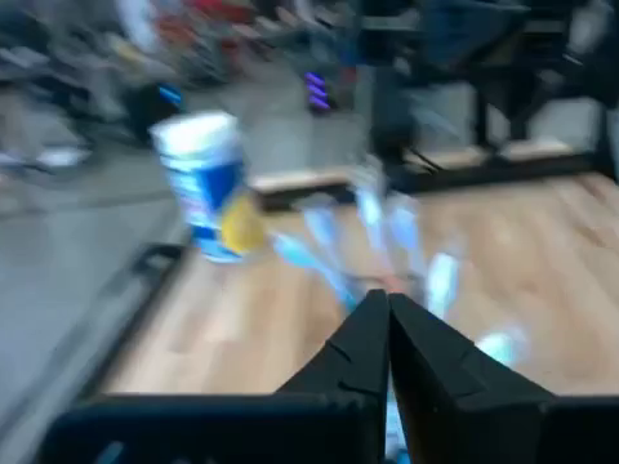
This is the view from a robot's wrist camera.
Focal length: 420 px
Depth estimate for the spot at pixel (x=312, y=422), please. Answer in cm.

3.6 cm

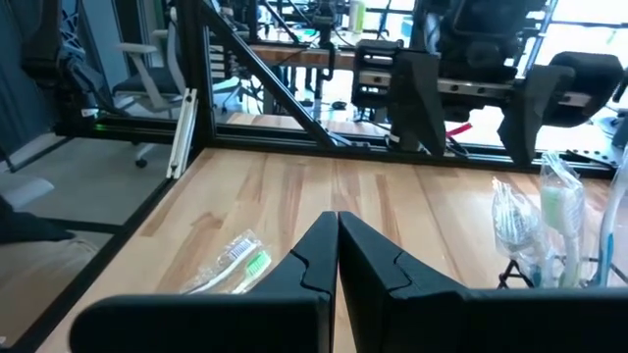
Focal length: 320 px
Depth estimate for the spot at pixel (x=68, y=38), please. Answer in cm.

52.3 cm

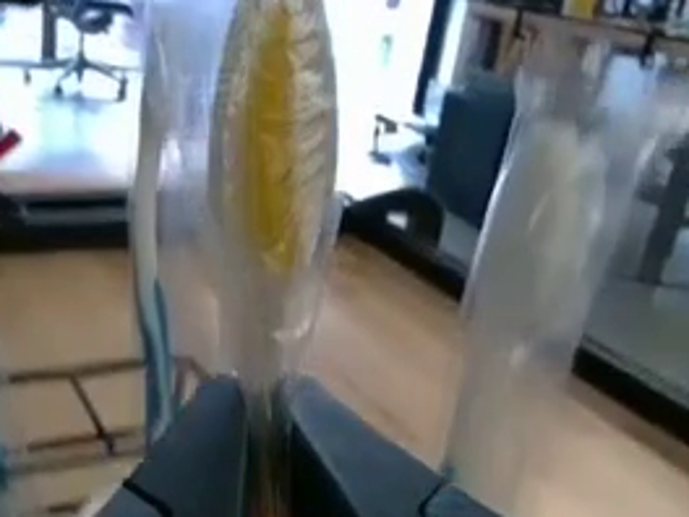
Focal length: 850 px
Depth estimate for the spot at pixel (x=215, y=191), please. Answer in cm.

10.3 cm

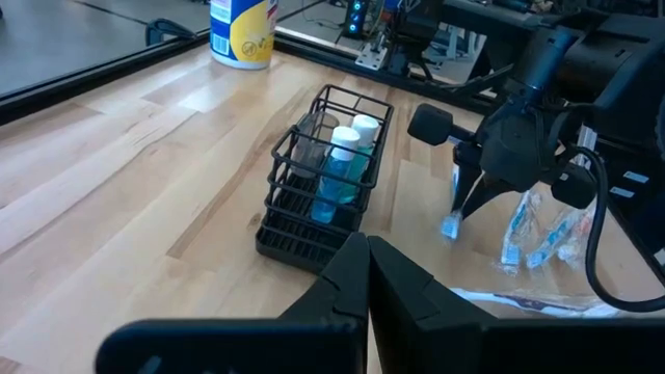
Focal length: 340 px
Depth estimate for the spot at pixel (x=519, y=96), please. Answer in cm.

29.5 cm

